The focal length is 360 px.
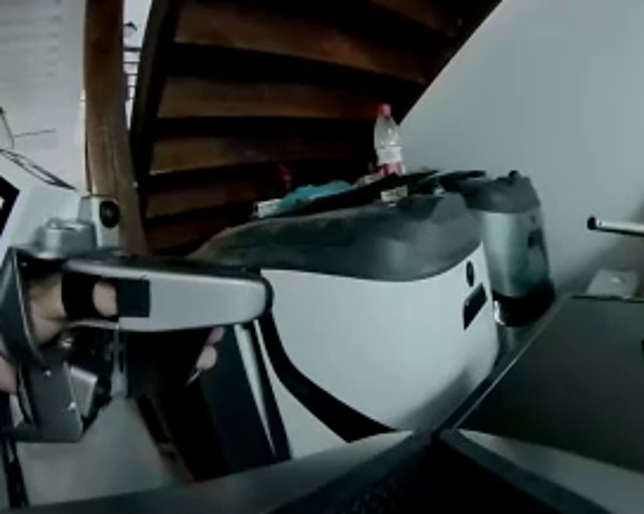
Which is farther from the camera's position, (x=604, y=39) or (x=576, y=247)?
(x=576, y=247)

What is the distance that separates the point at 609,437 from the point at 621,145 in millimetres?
1404

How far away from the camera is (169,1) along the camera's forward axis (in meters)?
0.835

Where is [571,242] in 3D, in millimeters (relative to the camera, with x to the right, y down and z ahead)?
(1111, -62, 1333)

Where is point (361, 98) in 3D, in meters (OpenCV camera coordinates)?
(0.158, -0.771, 1.659)

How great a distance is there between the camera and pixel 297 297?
0.593m

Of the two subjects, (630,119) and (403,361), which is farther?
(630,119)

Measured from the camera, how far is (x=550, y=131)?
1.282 meters

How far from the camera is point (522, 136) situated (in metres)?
1.382

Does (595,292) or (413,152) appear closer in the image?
(595,292)

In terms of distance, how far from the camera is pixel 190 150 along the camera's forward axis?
56.78 inches

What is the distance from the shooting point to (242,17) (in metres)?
1.066

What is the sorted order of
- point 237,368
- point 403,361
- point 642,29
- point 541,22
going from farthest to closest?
point 541,22, point 642,29, point 237,368, point 403,361

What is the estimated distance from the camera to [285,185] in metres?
1.693

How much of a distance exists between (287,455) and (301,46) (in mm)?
1251

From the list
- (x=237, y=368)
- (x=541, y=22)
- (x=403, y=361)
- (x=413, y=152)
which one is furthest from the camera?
(x=413, y=152)

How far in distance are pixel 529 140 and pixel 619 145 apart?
408mm

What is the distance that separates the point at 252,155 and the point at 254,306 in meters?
1.506

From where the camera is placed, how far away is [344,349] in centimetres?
57.3

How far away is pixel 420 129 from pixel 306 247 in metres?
1.427

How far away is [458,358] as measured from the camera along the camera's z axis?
1.996ft

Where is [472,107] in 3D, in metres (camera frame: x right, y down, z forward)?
(0.684, -0.731, 1.520)

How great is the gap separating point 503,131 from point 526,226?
603mm
